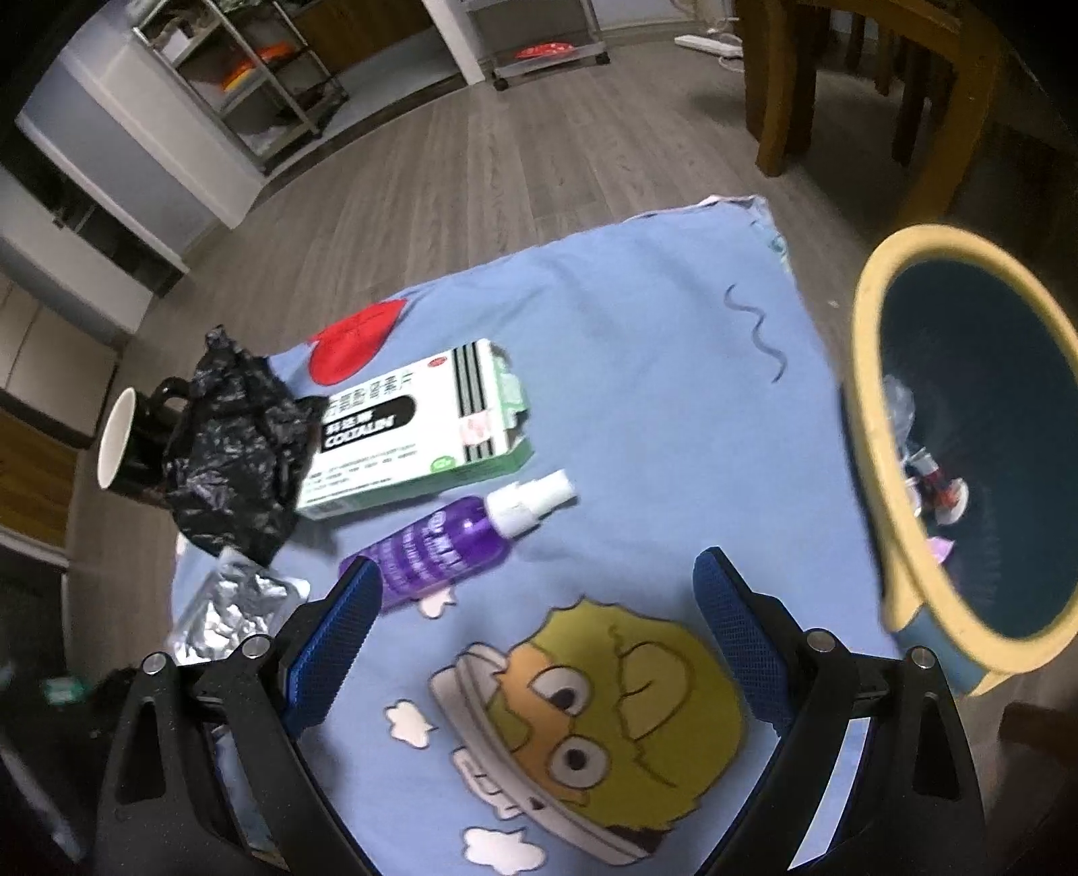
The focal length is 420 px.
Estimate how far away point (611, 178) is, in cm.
58.7
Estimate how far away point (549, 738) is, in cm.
15.6
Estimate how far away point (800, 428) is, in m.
0.161
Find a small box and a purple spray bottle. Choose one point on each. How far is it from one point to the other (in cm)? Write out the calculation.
Small box: at (436, 424), depth ≈ 20.0 cm
Purple spray bottle: at (465, 536), depth ≈ 17.4 cm
Difference across the image ≈ 5.3 cm
Depth difference = 20.0 − 17.4 = 2.6 cm
Straight-line distance = √(difference across the image² + depth difference²) = √(5.3² + 2.6²) = 5.9 cm
